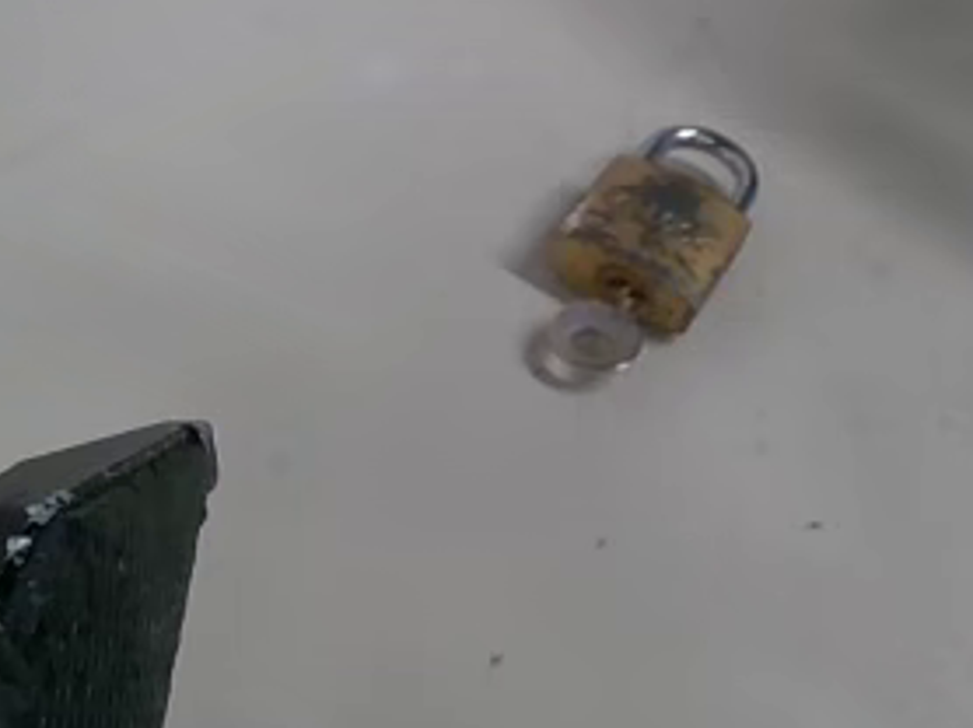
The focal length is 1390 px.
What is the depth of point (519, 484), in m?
0.172
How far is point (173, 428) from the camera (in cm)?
9.9
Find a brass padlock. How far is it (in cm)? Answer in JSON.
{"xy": [649, 239], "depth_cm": 19.9}
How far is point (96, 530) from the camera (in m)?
0.080
